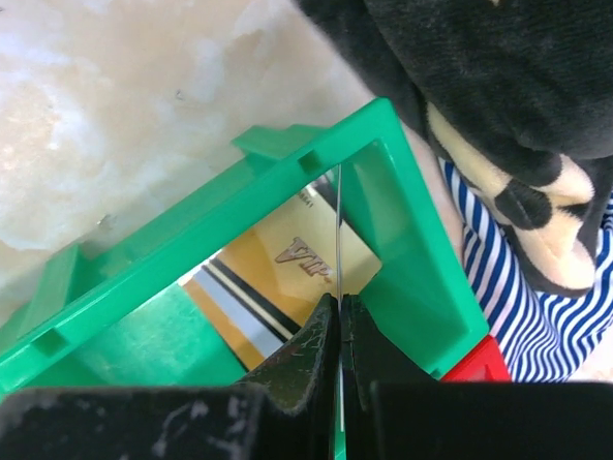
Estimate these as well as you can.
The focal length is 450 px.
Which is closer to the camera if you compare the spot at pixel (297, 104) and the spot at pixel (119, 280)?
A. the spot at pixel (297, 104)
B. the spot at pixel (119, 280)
B
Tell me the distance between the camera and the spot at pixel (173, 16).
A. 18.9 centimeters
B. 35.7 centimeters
A
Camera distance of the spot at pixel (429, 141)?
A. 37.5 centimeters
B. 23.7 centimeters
B
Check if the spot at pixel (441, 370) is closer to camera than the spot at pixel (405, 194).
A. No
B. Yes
A
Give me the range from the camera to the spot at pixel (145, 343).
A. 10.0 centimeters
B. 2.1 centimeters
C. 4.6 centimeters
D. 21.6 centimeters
D
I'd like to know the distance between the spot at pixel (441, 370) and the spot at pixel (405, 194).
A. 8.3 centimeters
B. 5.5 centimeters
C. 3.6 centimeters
A
